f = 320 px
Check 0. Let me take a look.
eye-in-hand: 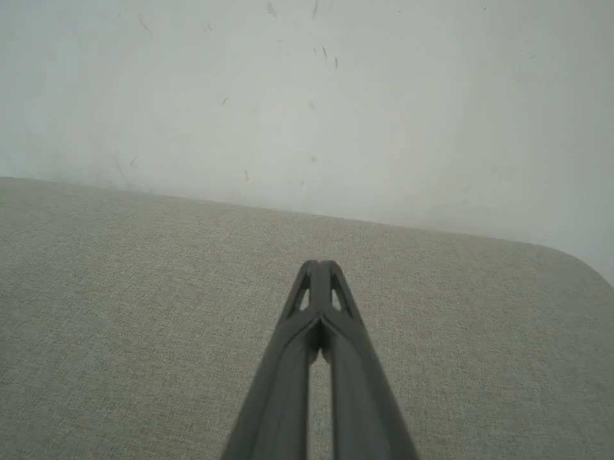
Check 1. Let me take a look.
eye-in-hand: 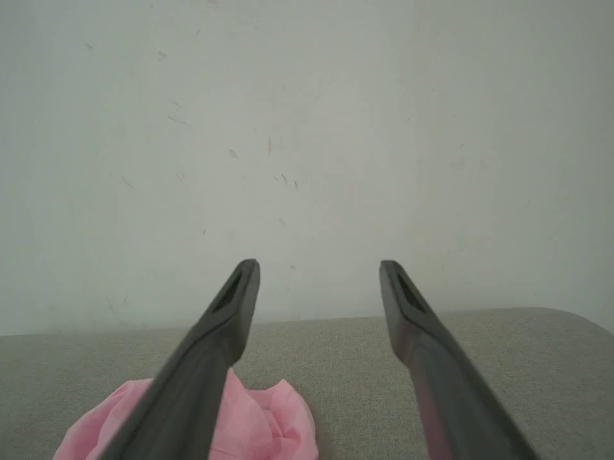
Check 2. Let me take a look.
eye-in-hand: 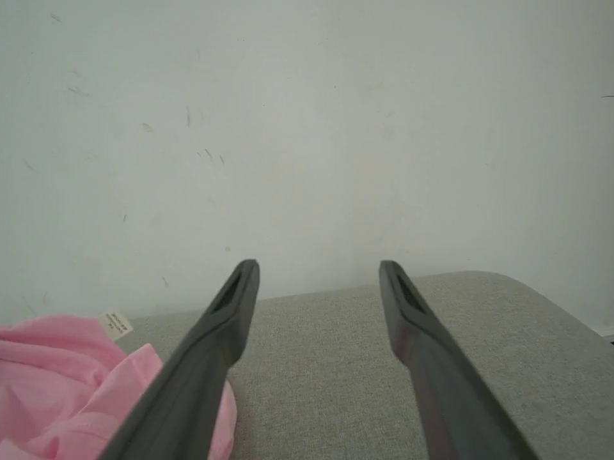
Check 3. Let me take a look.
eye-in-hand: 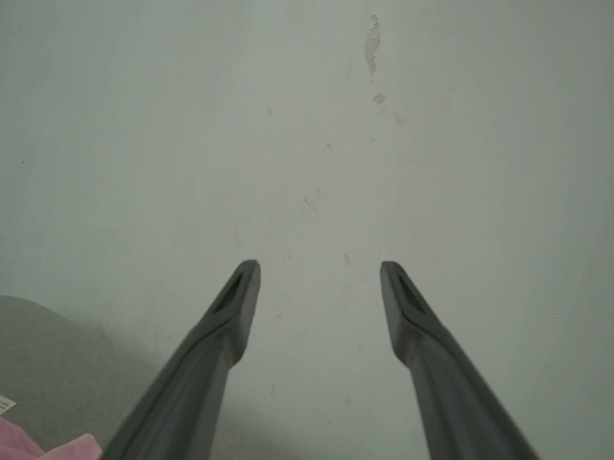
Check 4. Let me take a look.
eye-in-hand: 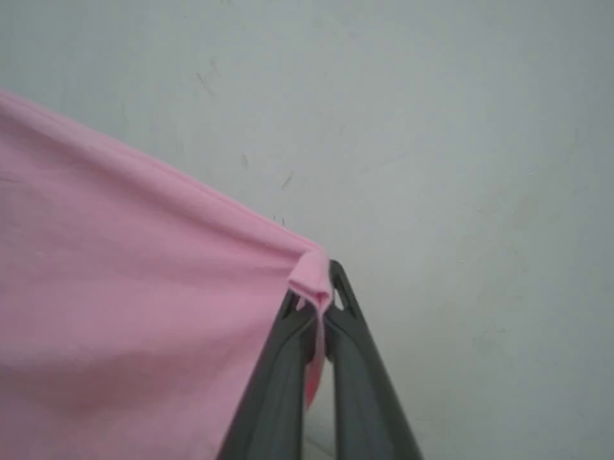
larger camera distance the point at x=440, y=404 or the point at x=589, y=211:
The point at x=440, y=404
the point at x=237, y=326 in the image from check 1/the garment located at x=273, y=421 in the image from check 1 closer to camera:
The point at x=237, y=326 in the image from check 1
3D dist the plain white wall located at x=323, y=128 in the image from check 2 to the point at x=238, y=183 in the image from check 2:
164 millimeters
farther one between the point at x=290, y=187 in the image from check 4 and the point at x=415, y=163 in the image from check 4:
The point at x=290, y=187 in the image from check 4
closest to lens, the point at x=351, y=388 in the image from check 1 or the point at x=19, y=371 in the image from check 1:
The point at x=351, y=388 in the image from check 1
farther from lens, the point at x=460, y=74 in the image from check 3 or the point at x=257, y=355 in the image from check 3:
The point at x=257, y=355 in the image from check 3
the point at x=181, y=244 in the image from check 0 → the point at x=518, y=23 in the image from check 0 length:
514 millimeters
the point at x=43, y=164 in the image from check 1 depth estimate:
573 millimeters
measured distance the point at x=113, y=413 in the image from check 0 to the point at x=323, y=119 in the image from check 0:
454 millimeters
